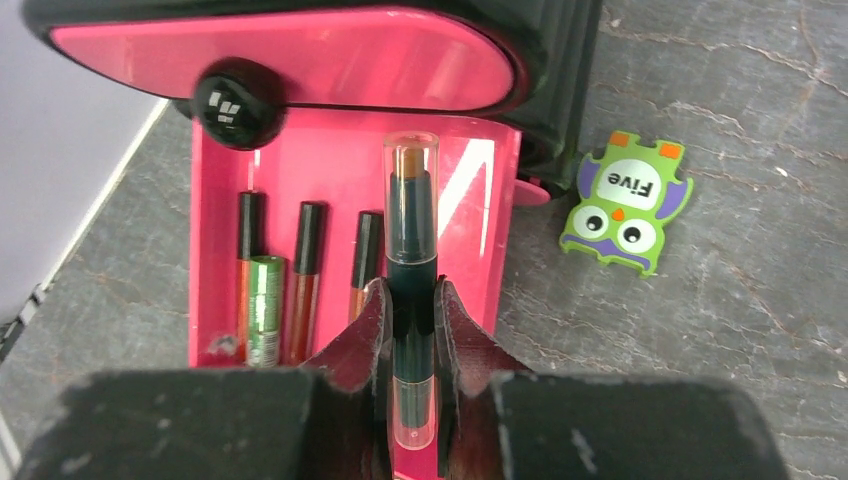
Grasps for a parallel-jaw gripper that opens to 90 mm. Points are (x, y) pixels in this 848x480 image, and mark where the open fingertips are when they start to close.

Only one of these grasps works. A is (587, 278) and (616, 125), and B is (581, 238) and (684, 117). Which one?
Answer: A

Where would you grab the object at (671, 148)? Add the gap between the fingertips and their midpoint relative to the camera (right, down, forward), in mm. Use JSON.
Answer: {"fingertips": [[555, 185], [700, 227]], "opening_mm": 76, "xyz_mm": [110, -20, 235]}

